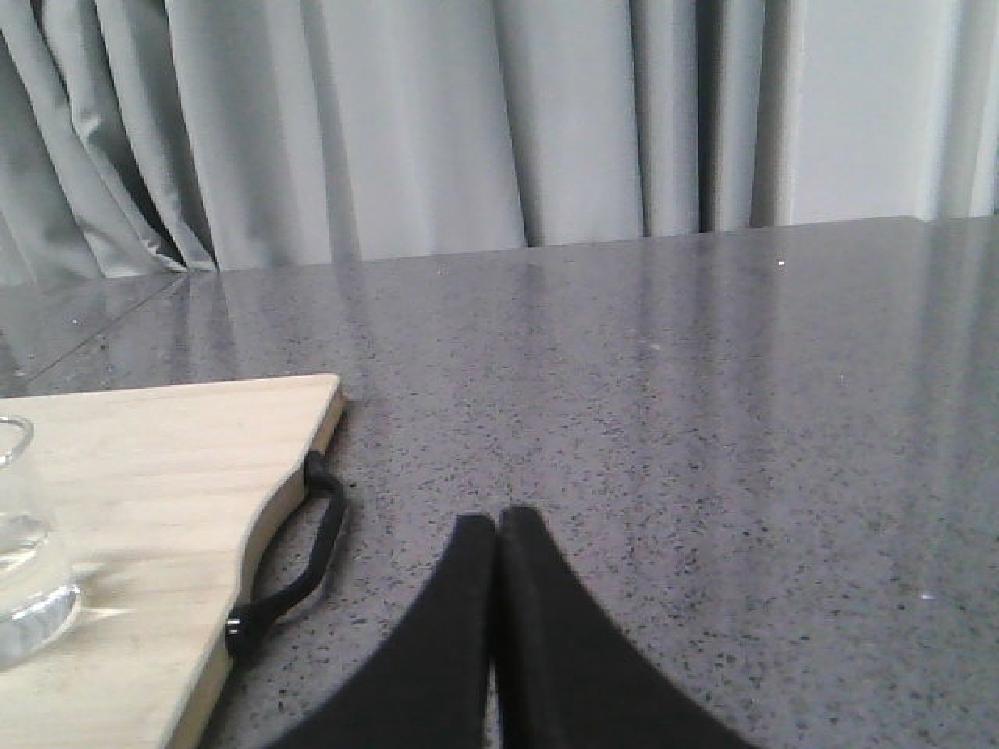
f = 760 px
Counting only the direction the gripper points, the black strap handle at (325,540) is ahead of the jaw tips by 0.140 meters.
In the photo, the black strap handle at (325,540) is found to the left of the gripper.
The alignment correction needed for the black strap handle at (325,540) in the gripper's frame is 0.064 meters to the left and 0.089 meters down.
